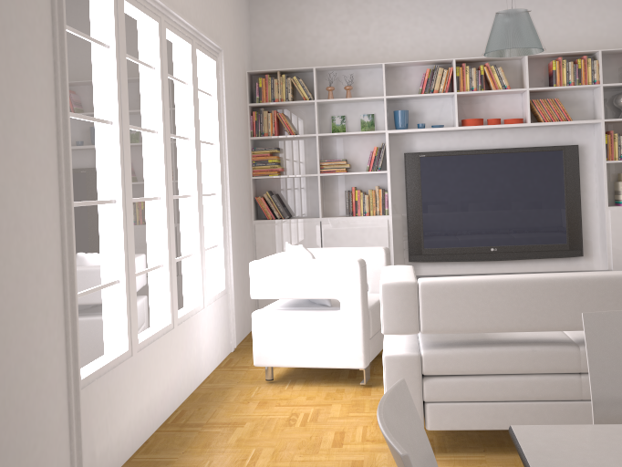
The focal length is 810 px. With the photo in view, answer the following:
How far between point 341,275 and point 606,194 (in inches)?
135

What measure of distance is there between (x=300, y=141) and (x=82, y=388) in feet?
15.9

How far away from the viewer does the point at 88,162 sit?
3.81 meters

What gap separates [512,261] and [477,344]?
4.09 meters

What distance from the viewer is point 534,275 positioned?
12.9ft

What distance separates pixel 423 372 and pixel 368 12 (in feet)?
16.3

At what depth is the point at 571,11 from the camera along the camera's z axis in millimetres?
7814

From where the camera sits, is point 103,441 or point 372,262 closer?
point 103,441

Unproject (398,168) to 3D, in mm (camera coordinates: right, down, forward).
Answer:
(863, -648, 7998)

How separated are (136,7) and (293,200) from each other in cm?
387

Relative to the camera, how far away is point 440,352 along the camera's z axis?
3.97 m

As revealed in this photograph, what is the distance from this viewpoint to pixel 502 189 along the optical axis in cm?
783

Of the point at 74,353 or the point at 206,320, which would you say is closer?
the point at 74,353

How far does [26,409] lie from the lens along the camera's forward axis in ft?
9.95

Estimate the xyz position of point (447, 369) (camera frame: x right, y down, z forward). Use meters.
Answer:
(0.66, 0.66, 3.97)

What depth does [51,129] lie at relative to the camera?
3.29 m

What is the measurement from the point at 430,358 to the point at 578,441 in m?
2.08

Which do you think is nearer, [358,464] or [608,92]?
[358,464]

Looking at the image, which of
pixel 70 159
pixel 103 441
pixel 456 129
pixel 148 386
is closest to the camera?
pixel 70 159

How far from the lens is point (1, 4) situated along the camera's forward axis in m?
2.88

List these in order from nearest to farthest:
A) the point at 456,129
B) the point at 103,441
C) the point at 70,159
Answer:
1. the point at 70,159
2. the point at 103,441
3. the point at 456,129

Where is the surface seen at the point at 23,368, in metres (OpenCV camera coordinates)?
(-1.06, 0.50, 3.01)

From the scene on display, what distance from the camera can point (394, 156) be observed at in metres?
7.99
